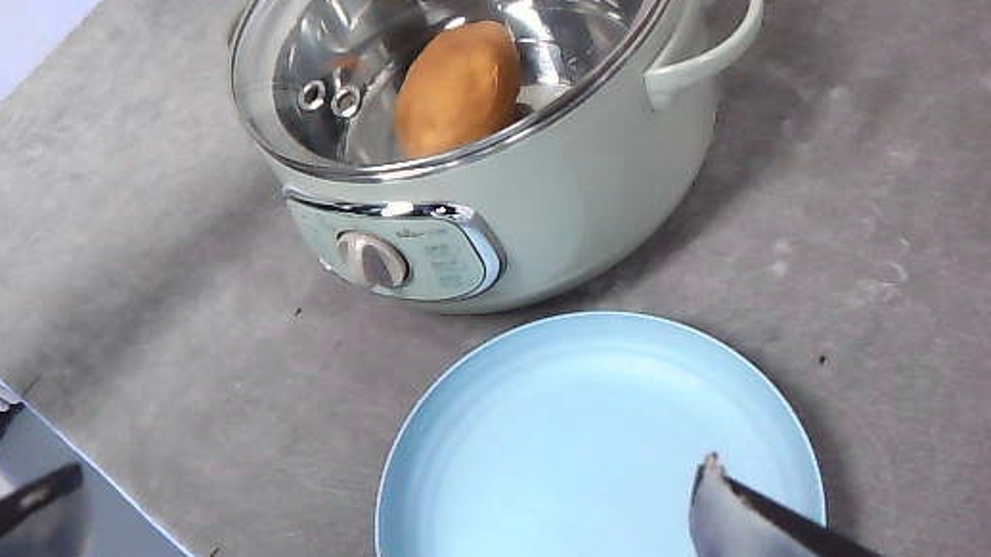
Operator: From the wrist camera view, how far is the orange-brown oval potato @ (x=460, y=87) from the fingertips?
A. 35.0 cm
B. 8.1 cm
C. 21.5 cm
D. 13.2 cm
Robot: A. 35.0 cm
